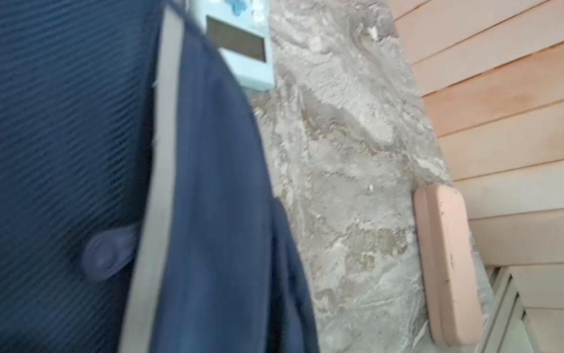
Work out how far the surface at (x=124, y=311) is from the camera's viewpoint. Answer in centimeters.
Estimated at 10.3cm.
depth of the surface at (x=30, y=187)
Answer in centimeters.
Somewhere near 8.8cm.
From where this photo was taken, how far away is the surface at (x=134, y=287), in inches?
About 4.2in.
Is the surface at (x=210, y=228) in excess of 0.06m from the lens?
Yes.
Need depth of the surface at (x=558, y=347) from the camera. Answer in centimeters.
65.4cm or so.
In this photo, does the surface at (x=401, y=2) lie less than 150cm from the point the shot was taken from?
Yes.
